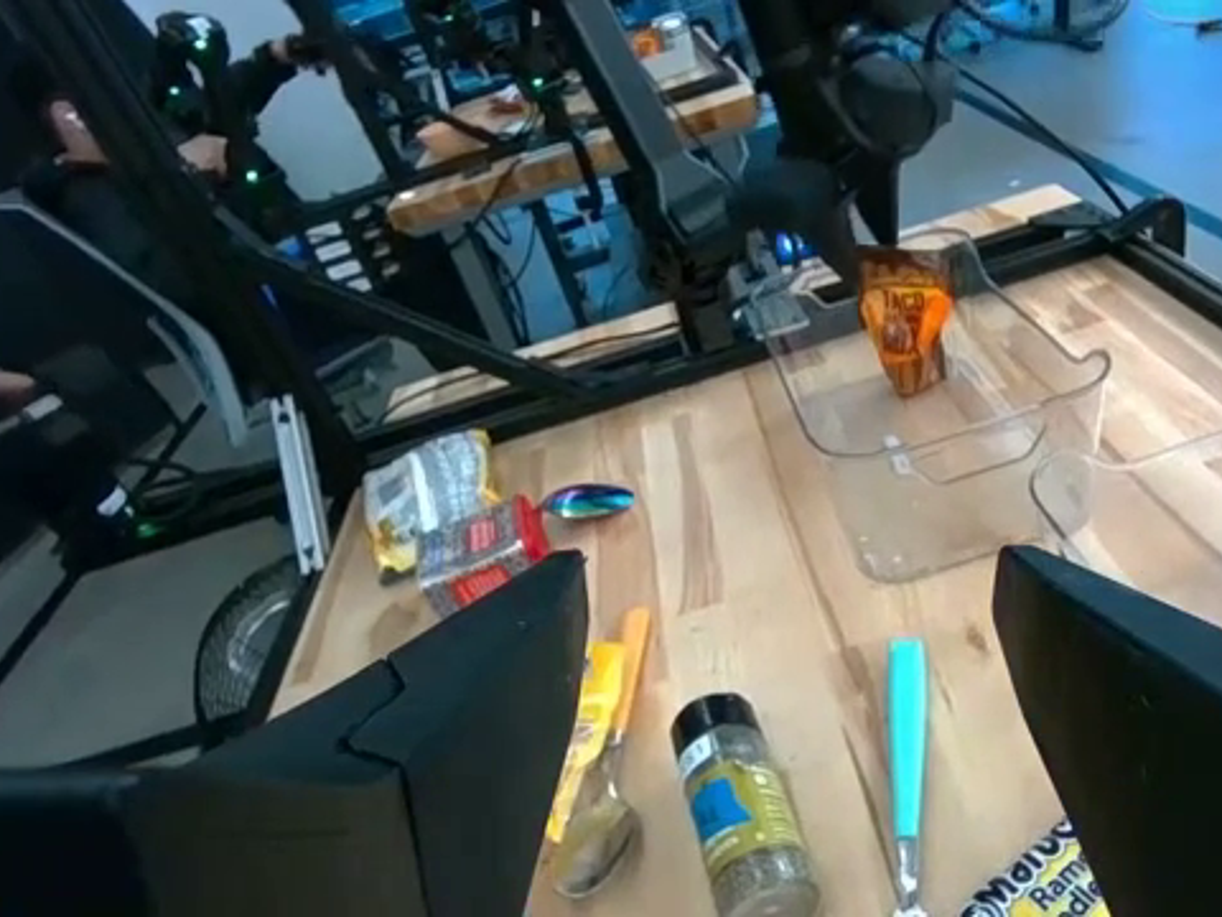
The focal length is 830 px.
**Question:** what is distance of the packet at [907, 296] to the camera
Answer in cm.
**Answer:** 60.6 centimetres.

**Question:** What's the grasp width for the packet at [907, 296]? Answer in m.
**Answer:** 0.059 metres.

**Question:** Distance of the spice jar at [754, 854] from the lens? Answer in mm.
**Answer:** 341 millimetres.

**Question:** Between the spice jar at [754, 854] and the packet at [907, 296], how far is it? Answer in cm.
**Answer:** 40.3 centimetres.

